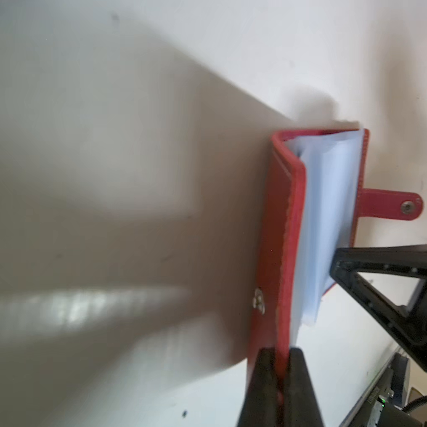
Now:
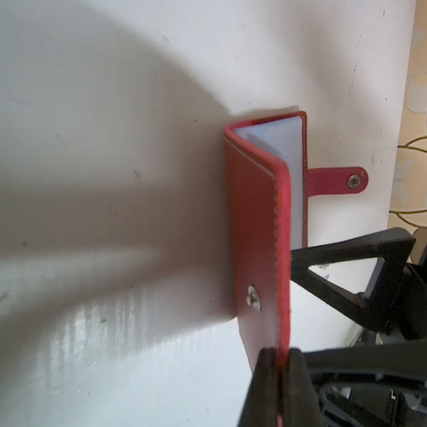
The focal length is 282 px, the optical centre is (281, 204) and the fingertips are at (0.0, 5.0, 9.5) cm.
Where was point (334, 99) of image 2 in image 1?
[397, 124]
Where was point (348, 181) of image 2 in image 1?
[402, 206]
